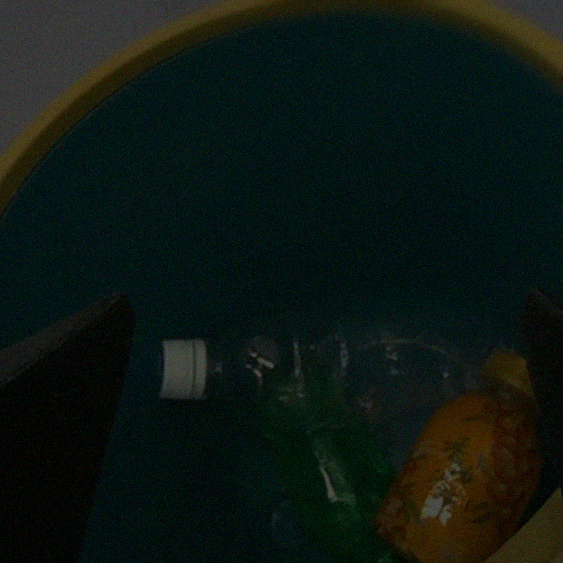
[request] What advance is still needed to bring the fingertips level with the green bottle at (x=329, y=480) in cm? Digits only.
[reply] 3.5
